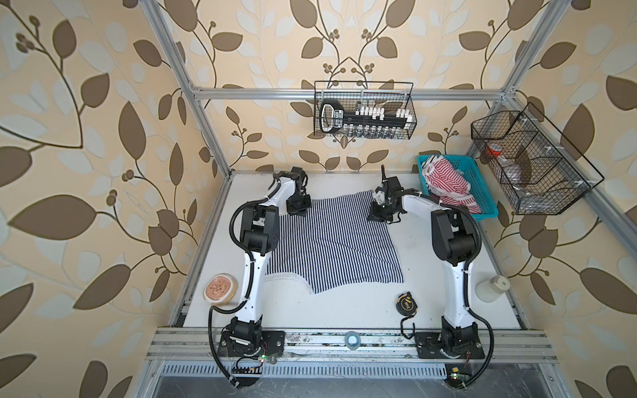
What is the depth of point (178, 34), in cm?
80.0
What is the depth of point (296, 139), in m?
1.111
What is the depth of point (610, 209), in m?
0.574
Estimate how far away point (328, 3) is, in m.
0.735
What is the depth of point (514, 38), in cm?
80.3
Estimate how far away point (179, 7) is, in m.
0.745
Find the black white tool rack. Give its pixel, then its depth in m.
(363, 122), 0.858 m
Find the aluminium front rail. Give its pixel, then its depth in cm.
(315, 345), 76.7 cm
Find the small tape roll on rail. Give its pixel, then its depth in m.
(353, 340), 0.765 m
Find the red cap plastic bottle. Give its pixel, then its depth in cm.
(492, 148), 89.5 cm
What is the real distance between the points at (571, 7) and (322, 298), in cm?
115.9
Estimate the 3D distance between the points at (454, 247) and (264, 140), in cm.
87.7
